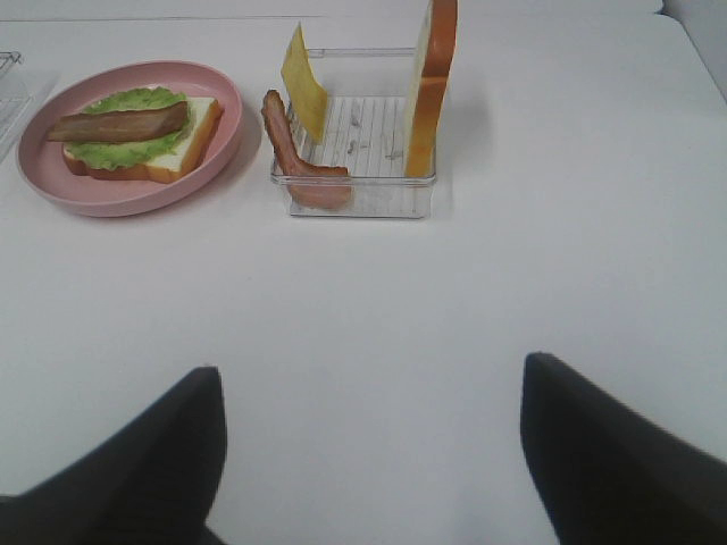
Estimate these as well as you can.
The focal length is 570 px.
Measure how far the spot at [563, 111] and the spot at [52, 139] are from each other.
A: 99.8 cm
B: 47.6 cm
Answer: B
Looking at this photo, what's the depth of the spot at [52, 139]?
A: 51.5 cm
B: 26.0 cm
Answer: A
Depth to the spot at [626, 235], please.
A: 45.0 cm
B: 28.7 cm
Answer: A
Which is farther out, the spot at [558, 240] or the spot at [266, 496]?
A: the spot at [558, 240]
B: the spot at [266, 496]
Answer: A
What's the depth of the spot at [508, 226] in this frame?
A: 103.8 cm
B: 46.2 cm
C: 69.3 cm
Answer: B
